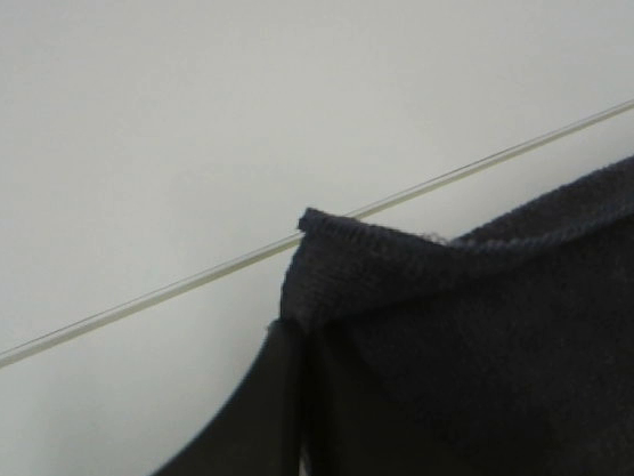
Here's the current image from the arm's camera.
real distance the point at <18, 54> to the point at <54, 204>: 0.139 m.
the point at <582, 40> compared to the point at <303, 377>, nearer: The point at <303, 377>.
closest to lens, the point at <24, 35> or the point at <54, 204>: The point at <54, 204>.
nearer the camera, the point at <371, 109> or the point at <18, 54>: The point at <371, 109>.
the point at <448, 223> z-depth: 0.215 m.
straight-line distance the point at <303, 377> to the point at <448, 223>: 0.127 m.
distance from the point at <371, 109> to the point at <24, 35>: 0.229 m.
